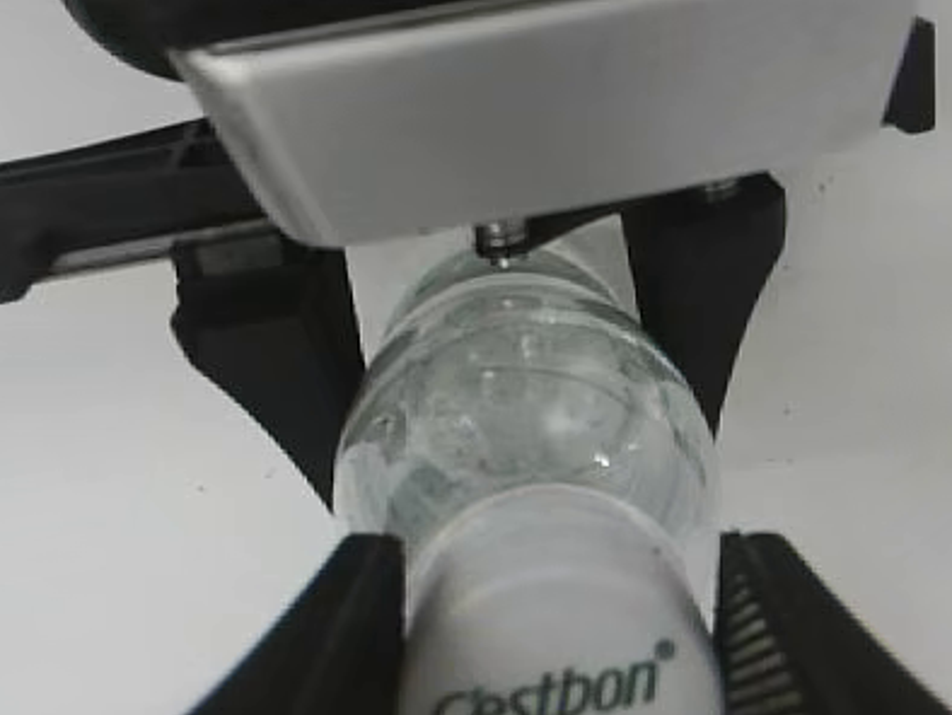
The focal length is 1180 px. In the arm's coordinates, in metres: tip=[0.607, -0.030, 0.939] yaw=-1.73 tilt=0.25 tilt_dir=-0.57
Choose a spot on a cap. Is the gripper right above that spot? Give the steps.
Cap: at (552, 713)
Going straight down, the gripper lands at: (565, 624)
Offset right in the picture ≈ -0.003 m
Offset up in the picture ≈ 0.001 m
Picture right, in the arm's axes = (cos(yaw), sin(yaw)) = (cos(-1.73), sin(-1.73)) = (-0.159, -0.987)
Picture up, in the arm's axes = (-sin(yaw), cos(yaw)) = (0.987, -0.159)
Move = offset right × picture right + offset up × picture up = -0.003 × (-0.159, -0.987) + 0.001 × (0.987, -0.159) = (0.001, 0.003) m
Target = tip + move = (0.607, -0.030) + (0.001, 0.003) = (0.608, -0.027) m
Length of the move = √(0.001² + 0.003²) = 0.003 m
Lined up (within 0.02 m)? 0.003 < 0.02, so yes
